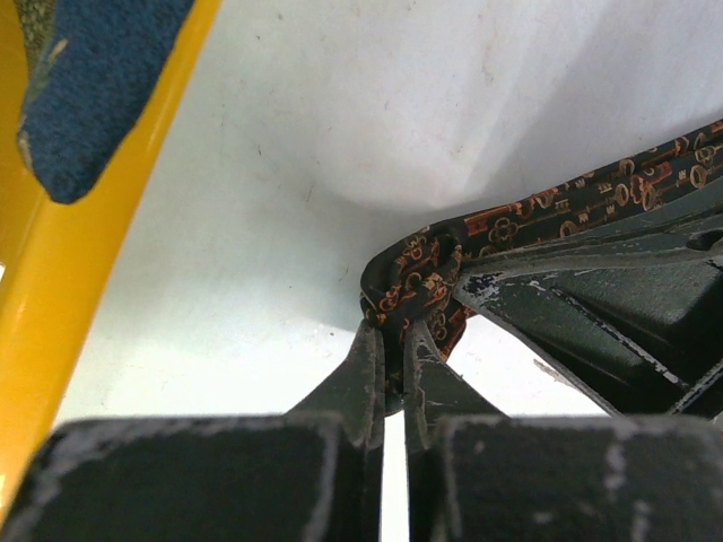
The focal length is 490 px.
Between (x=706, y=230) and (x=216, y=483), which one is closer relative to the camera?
(x=216, y=483)

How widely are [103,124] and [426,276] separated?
11.5 cm

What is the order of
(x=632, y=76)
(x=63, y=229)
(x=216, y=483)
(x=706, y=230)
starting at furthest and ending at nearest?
(x=632, y=76)
(x=706, y=230)
(x=63, y=229)
(x=216, y=483)

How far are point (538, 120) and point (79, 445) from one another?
0.181 m

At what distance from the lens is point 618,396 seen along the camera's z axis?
5.91 inches

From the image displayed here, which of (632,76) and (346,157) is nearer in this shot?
(346,157)

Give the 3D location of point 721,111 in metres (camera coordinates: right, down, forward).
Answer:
(0.174, -0.077, 0.217)

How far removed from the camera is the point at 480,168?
0.175m

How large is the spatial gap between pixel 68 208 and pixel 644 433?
7.7cm

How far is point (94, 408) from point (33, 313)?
86 millimetres

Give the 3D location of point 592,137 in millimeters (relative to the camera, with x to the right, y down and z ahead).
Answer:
(95, -55, 191)

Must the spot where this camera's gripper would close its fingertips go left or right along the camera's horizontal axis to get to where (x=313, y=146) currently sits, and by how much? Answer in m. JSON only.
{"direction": "left", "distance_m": 0.026}

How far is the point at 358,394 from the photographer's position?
0.088 metres

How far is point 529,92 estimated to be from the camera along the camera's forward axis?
0.564 feet

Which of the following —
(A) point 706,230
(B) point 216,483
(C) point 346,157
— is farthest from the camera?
(C) point 346,157

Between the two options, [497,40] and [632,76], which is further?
[632,76]

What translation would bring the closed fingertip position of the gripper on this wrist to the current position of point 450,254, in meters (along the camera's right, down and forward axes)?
(0.019, -0.024, 0.015)

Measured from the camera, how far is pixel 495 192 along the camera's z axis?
18.1 cm

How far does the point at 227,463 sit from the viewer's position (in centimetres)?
3.3

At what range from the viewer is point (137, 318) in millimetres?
146

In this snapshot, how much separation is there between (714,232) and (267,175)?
0.417ft

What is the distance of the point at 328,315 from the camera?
0.171 meters

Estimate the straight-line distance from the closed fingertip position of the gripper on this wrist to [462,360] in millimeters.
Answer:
67

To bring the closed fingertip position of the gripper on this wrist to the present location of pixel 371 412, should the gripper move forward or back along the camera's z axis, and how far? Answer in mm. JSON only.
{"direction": "back", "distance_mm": 70}

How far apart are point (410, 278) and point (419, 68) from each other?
2.64 inches

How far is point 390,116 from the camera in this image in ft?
0.509

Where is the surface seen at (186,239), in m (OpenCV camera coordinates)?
(-0.049, -0.009, 0.144)
